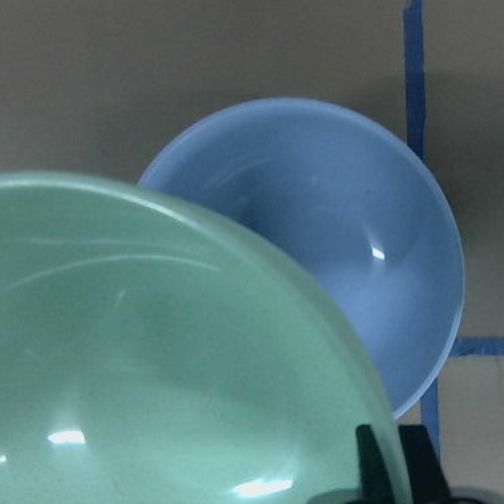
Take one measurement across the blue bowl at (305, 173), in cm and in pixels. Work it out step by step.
True span ≈ 13.8 cm
Edges: (215, 113), (456, 331)
Apparent span = √((456 - 215)² + (331 - 113)²) = 325 px
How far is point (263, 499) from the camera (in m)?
0.183
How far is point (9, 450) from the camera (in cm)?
17.7
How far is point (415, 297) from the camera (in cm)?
30.1
